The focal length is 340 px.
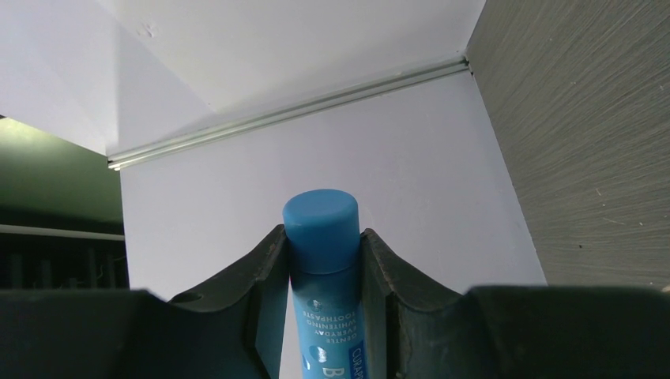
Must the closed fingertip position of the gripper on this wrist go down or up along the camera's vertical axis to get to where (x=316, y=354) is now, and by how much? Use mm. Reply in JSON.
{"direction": "down", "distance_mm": 49}

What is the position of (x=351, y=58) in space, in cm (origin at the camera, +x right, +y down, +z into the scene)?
(4.3, -28.8, 72.6)

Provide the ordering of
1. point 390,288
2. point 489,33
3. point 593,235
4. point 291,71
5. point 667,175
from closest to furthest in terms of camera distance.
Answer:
point 390,288, point 667,175, point 593,235, point 489,33, point 291,71

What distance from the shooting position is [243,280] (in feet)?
0.285

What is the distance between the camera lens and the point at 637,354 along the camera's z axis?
1.19 inches

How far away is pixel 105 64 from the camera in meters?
0.578

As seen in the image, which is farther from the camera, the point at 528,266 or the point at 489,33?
the point at 528,266

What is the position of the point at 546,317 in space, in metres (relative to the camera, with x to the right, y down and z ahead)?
(0.021, 0.012, 0.032)

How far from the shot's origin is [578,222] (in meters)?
0.499

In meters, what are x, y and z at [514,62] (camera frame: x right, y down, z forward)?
(0.306, -0.218, 0.563)

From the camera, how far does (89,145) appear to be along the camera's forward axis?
0.831 meters

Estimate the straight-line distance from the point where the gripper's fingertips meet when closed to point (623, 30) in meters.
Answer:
0.401

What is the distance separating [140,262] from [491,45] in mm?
933

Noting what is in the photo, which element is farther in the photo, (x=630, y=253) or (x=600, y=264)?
(x=600, y=264)

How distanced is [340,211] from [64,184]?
1.675 meters

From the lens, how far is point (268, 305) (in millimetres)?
93

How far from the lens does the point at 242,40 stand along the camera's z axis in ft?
1.959

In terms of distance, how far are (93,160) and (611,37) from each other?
4.826ft

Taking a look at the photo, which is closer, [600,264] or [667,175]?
[667,175]

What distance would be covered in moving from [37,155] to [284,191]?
935mm

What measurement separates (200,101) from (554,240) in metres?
0.748

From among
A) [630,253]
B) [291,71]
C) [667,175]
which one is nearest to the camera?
[667,175]

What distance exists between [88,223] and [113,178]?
67.2 cm

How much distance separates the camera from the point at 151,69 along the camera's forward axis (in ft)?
2.014

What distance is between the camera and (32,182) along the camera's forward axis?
1312mm

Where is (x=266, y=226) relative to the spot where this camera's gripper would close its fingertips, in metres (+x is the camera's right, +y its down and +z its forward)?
(-0.154, 0.061, 0.688)

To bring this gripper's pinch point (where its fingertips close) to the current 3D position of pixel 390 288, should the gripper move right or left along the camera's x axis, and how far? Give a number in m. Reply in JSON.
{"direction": "right", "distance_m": 0.017}
